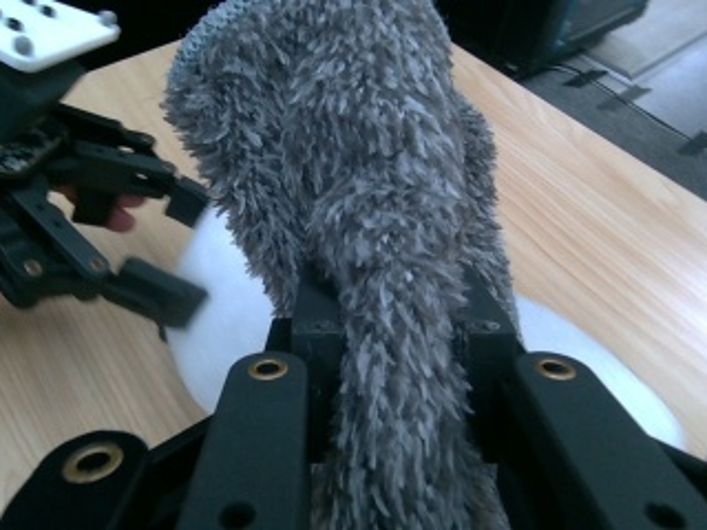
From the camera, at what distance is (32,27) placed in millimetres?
170

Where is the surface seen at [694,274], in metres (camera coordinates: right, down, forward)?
(0.229, 0.007, 0.325)

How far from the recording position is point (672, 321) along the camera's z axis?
0.999 feet

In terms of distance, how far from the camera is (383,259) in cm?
7.7

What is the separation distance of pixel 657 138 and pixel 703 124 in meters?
0.172

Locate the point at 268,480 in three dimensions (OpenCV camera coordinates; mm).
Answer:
(-9, 24, 52)

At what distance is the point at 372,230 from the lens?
0.079 metres

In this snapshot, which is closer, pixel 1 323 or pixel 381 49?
pixel 381 49

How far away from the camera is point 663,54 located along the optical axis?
1664mm

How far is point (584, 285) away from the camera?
31.8 cm

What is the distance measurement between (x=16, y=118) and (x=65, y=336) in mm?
159

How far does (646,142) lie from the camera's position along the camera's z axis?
1398 mm

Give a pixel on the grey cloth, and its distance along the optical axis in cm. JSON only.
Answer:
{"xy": [363, 221], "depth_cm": 8.0}

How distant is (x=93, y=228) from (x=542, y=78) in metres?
1.568

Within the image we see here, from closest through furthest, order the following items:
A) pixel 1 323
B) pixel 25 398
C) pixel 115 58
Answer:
pixel 25 398 < pixel 1 323 < pixel 115 58

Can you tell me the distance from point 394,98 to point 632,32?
209.4 cm

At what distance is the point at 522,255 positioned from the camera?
0.330 metres

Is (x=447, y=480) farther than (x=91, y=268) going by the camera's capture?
No
